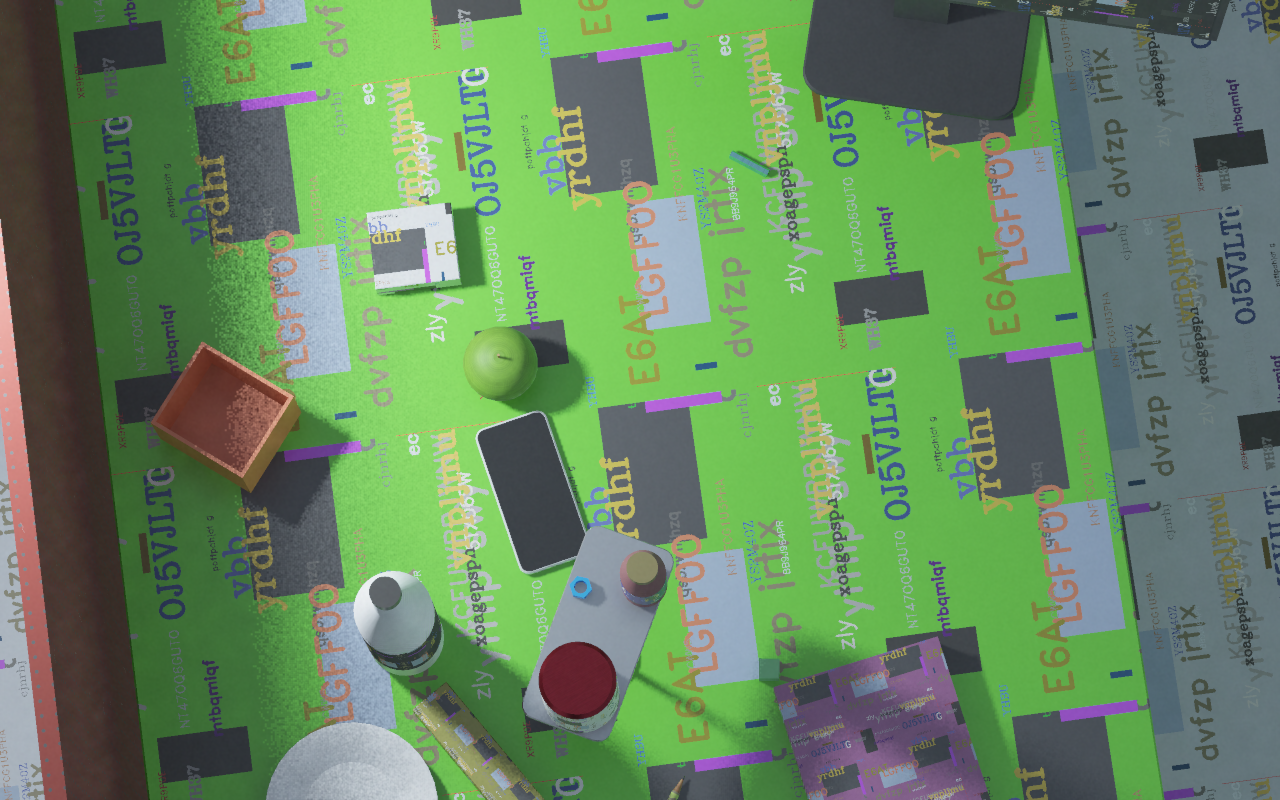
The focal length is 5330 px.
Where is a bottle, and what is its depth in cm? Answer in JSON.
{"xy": [399, 623], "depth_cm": 507.4}
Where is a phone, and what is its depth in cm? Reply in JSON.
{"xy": [532, 491], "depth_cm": 531.6}
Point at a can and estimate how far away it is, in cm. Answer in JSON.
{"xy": [579, 687], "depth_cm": 502.3}
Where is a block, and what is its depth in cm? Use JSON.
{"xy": [768, 669], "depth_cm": 526.5}
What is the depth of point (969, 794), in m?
5.232
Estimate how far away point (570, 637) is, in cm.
514.4
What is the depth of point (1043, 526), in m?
5.306
